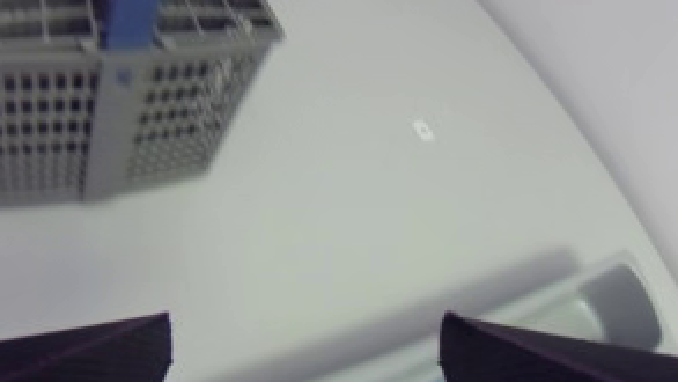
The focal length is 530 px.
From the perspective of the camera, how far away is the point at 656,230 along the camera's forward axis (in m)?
0.54

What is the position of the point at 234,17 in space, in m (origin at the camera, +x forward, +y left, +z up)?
(0.220, 0.045, 0.077)

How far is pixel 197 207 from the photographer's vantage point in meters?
0.30

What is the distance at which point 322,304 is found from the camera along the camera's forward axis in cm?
30.2

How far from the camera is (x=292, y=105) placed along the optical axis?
0.38 m

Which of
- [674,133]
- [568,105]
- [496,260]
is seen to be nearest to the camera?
[496,260]

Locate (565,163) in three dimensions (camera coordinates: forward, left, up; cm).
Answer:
(52.4, -24.1, 2.9)

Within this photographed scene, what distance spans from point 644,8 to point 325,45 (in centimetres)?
37.0

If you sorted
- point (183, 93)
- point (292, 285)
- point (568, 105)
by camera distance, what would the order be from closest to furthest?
point (183, 93) → point (292, 285) → point (568, 105)

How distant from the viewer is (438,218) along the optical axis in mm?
386

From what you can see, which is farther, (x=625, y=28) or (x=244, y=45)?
(x=625, y=28)

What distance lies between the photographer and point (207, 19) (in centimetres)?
21.3

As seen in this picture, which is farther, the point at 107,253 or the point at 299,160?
the point at 299,160

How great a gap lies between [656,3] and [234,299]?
0.53 meters

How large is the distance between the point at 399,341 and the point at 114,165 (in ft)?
0.63

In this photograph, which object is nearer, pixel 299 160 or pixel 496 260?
pixel 299 160

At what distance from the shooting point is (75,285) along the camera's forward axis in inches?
9.44

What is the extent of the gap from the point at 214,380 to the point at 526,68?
1.718ft

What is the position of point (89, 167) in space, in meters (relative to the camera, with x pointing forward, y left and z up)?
(0.233, 0.120, 0.011)

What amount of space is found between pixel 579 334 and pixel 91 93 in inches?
15.25

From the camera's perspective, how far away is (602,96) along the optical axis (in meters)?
0.57

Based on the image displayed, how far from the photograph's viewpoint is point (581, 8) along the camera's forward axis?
558 millimetres

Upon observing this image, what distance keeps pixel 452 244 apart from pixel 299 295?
0.13 m
